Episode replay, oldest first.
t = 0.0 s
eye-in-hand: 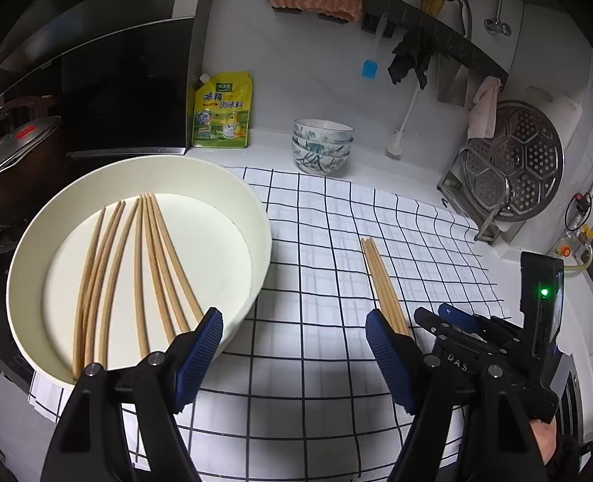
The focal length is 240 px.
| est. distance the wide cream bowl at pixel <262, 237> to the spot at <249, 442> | 180 mm. |
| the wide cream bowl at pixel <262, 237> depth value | 214 mm. |
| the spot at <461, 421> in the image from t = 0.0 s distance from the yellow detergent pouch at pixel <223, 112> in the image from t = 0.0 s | 659 mm. |
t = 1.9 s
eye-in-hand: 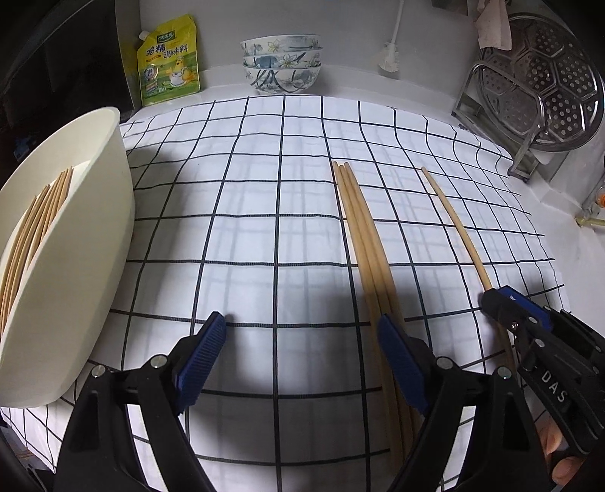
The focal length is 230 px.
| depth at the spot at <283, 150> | 209 mm. |
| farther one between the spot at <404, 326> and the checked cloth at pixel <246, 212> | The checked cloth at pixel <246, 212>. |
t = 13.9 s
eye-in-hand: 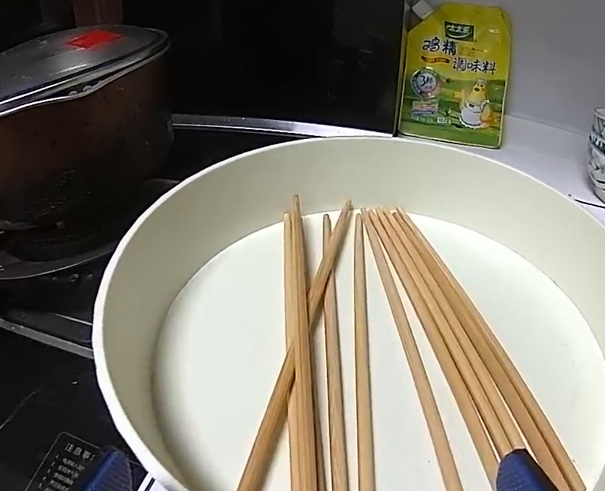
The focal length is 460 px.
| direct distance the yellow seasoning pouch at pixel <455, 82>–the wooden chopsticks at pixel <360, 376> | 415 mm. |
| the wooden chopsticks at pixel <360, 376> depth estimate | 219 mm. |
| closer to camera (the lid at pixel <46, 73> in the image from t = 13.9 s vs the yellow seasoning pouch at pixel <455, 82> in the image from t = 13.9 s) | The lid. |
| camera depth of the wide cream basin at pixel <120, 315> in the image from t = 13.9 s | 201 mm. |
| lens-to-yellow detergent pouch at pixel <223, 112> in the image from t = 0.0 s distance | 449 mm. |
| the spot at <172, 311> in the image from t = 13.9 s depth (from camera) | 261 mm. |
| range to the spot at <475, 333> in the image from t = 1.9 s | 124 mm. |
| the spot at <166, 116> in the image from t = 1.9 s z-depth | 235 mm. |
